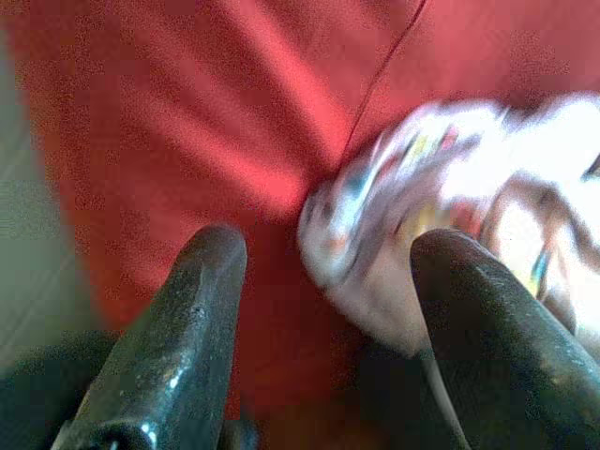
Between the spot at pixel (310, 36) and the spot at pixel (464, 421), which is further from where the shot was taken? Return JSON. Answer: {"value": "spot at pixel (310, 36)"}
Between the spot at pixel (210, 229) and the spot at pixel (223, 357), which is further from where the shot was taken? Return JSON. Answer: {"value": "spot at pixel (210, 229)"}
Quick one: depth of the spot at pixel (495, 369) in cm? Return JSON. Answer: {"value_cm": 6.3}
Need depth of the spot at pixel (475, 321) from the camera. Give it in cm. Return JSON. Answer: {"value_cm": 7.0}
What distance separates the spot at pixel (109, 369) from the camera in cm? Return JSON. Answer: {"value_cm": 5.7}
